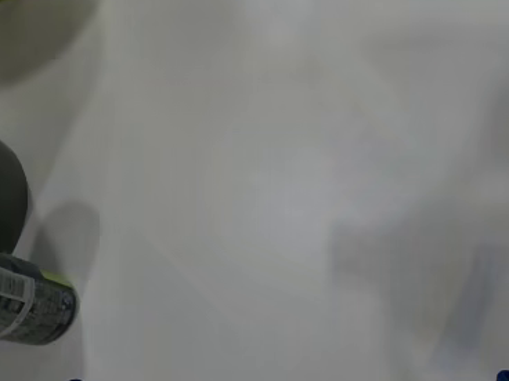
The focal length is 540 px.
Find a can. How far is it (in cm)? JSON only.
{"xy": [0, 296], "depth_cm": 30.9}
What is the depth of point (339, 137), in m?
0.38
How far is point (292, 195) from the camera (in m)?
0.37
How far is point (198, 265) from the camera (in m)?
0.37
